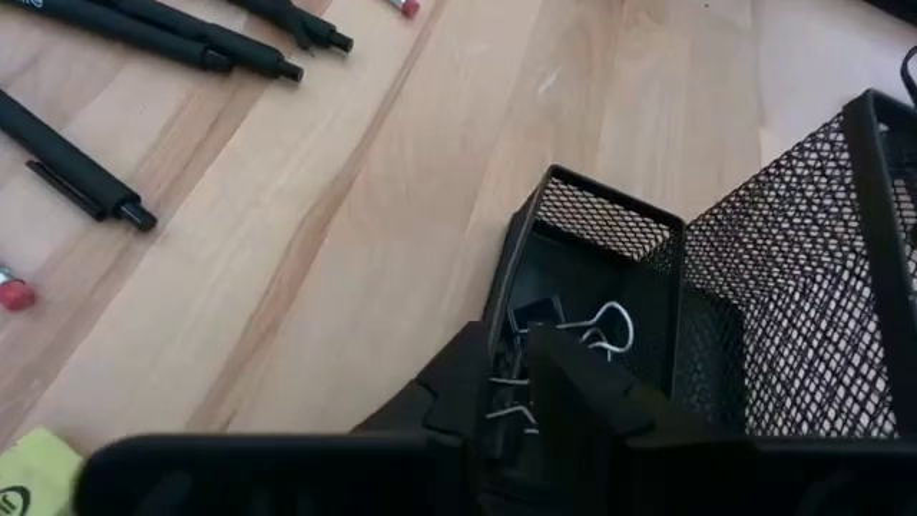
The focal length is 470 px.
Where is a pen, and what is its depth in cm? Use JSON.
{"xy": [65, 166], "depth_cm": 14.5}
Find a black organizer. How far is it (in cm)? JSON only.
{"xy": [762, 291], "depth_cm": 15.4}
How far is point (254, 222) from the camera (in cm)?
16.1
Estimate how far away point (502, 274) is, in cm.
16.6
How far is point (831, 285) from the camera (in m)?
0.126
